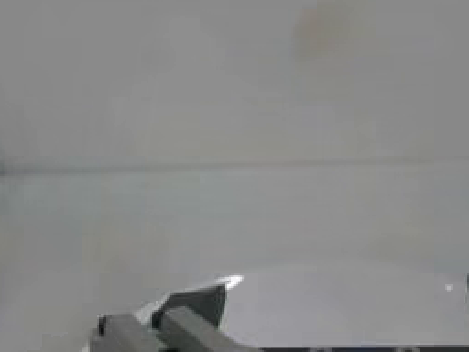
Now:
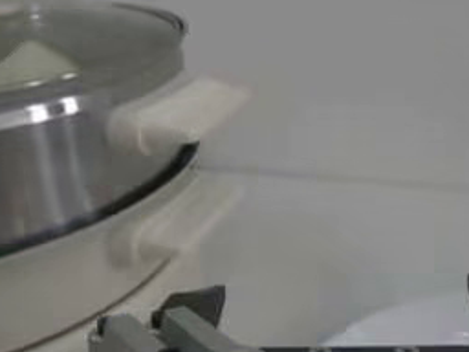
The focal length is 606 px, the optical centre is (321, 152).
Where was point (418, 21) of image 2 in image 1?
out of view
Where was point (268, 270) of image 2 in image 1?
[56, 272]
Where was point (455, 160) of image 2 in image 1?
[266, 136]
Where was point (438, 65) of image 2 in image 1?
[234, 38]
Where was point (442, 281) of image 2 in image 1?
[242, 260]
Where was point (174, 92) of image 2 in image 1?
out of view
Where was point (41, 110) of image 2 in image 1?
out of view
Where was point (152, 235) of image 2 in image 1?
out of view
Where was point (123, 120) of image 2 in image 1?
out of view
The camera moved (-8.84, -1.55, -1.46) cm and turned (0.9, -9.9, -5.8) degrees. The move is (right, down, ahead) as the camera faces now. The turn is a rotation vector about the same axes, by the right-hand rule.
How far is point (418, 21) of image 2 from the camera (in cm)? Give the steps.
In image 1: out of view, so can't triangulate
Estimated depth ≈ 58.9 cm
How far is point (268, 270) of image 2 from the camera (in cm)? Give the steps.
In image 1: (56, 272)
Lens distortion: small
With the camera's turn undone = (56, 272) rotated by (-0.9, 9.9, 5.8) degrees = (162, 254)
Disparity in x = 162 - 268 = -106 px
Pixels from centre = 162 - 321 = -159 px
Depth = (focal length × move right - pixels from centre × move ahead) / disparity = (606 × (-8.84) - (-159) × (-1.46)) / (-106) = (-5357.04 - 232.14) / (-106) = -5589.18 / (-106) = 52.7 cm
